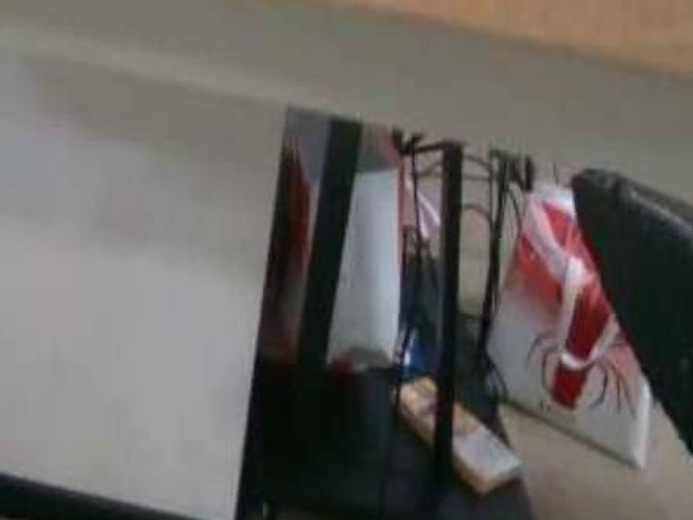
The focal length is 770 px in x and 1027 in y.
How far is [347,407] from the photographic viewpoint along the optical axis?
50.34 inches

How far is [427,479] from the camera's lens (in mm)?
1207

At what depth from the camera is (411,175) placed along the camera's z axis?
134.5 cm

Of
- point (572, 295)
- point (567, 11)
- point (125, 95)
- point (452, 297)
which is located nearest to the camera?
point (567, 11)

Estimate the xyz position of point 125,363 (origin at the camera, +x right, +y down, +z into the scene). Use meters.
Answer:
(-0.281, 0.101, 0.964)

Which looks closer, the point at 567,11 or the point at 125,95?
the point at 567,11

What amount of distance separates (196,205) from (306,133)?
312 mm

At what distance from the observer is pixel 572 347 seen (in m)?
1.48

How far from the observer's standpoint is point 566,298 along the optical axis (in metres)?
1.47

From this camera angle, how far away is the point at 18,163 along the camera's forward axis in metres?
0.86

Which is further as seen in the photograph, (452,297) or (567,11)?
(452,297)

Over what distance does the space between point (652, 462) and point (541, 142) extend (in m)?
1.46

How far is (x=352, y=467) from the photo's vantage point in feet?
3.88

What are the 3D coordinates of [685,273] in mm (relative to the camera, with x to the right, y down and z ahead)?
(42, 1, 108)

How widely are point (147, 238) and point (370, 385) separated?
535mm

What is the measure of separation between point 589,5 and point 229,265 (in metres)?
0.78

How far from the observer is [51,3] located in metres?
0.18

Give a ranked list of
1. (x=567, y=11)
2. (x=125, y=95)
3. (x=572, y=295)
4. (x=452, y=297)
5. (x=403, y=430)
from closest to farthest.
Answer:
(x=567, y=11) → (x=125, y=95) → (x=452, y=297) → (x=403, y=430) → (x=572, y=295)

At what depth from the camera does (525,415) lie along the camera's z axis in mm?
1561

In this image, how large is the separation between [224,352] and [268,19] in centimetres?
81.2

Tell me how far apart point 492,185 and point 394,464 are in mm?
688

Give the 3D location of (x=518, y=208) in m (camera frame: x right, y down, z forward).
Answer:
(0.351, -0.085, 1.719)

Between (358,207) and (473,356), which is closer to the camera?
(358,207)
